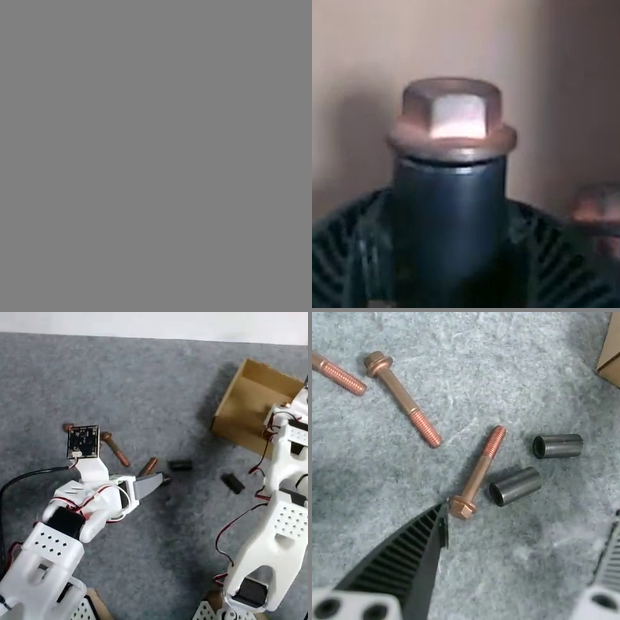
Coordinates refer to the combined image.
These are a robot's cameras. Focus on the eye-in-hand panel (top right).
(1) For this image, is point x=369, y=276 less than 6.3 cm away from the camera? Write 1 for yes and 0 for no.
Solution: 0
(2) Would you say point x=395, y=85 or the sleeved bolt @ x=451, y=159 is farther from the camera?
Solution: point x=395, y=85
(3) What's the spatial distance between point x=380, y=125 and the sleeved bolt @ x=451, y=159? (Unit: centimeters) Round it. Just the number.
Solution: 5
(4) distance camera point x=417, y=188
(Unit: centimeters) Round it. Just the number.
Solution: 11
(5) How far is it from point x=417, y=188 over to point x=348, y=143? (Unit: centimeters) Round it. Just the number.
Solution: 5
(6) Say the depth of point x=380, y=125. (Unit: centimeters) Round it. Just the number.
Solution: 15
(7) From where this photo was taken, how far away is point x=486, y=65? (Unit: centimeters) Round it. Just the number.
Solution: 15
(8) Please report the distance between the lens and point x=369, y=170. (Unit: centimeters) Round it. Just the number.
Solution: 15
